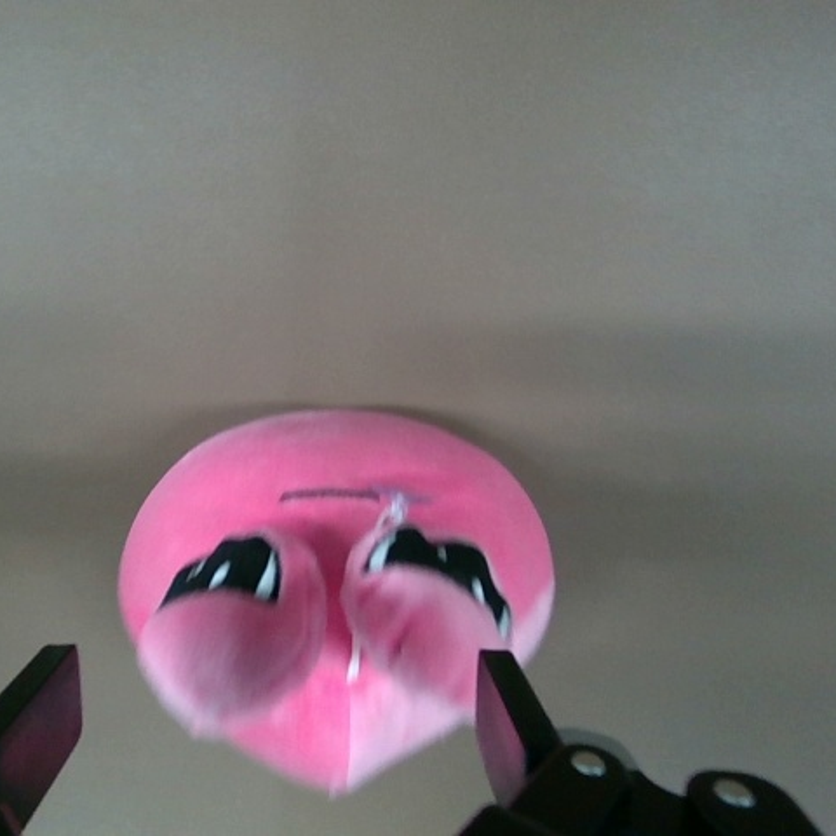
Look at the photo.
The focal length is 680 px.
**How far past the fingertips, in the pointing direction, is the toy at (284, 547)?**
8.2 centimetres

